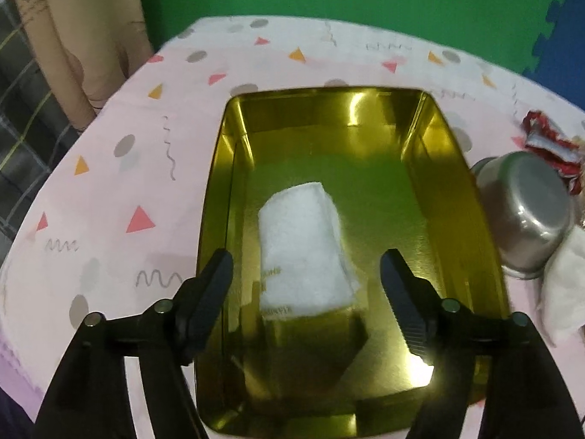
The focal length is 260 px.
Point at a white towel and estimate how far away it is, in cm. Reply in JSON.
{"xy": [306, 273], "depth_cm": 14.4}
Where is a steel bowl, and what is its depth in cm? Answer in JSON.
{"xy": [525, 197], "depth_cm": 15.1}
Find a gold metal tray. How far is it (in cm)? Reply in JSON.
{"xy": [335, 375], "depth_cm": 13.3}
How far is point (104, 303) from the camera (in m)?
0.152
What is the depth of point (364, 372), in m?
0.133
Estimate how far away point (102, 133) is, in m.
0.256
